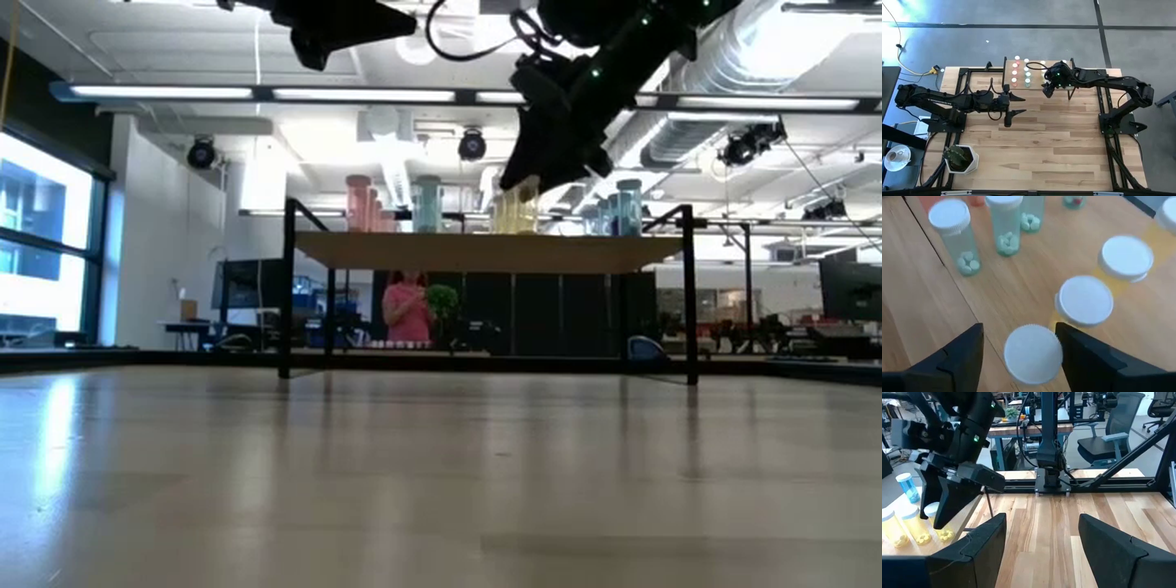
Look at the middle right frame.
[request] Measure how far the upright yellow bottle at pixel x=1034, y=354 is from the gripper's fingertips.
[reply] Close to 27 mm.
